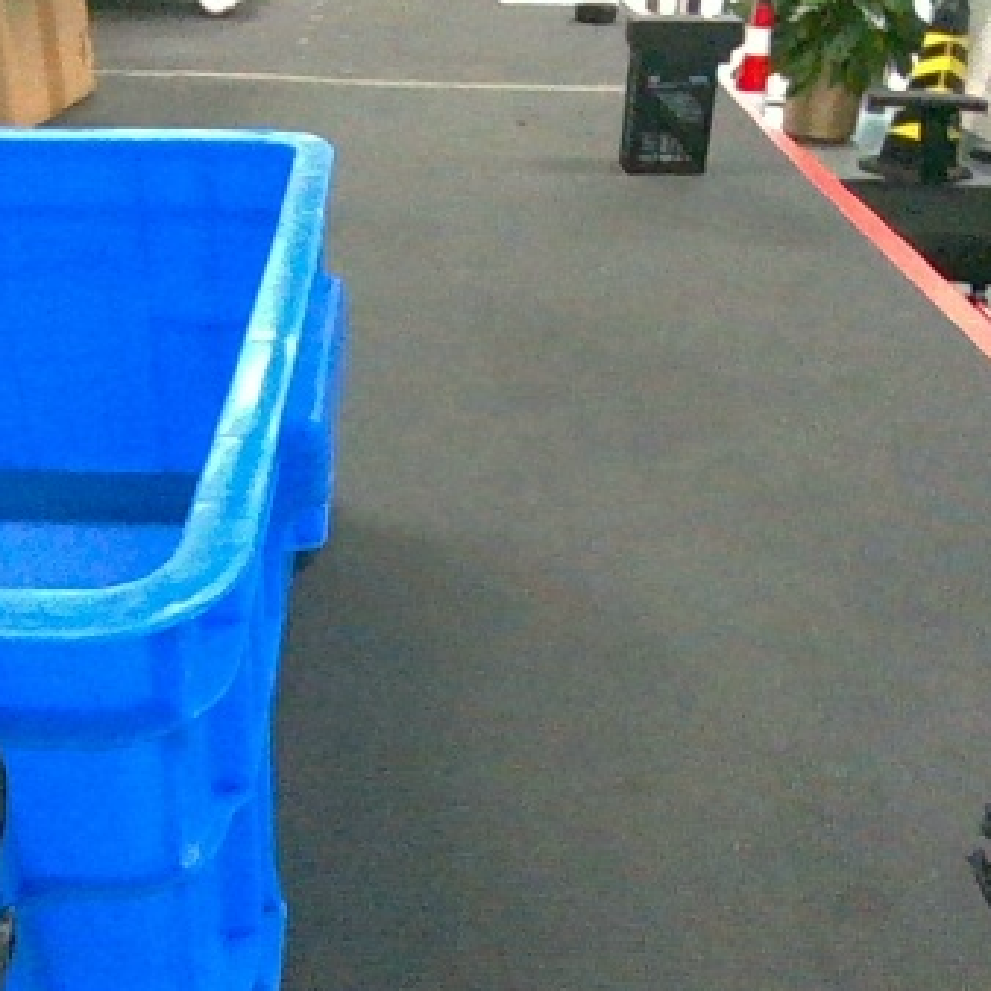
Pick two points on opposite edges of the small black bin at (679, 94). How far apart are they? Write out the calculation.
Physical size ≈ 13.3 cm
Edge pixels: (675, 173), (683, 18)
Size in the image = √((683 − 675)² + (173 − 18)²) = 155 px
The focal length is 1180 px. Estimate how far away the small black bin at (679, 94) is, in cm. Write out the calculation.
Depth = focal length × physical size ÷ size in the image = 1180 × 13.3 ÷ 155 = 101.3 cm
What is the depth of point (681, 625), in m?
0.486
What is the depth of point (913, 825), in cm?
39.0
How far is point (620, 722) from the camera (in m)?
0.433
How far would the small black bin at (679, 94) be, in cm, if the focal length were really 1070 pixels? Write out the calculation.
Depth = focal length × physical size ÷ size in the image = 1070 × 13.3 ÷ 155 = 91.8 cm
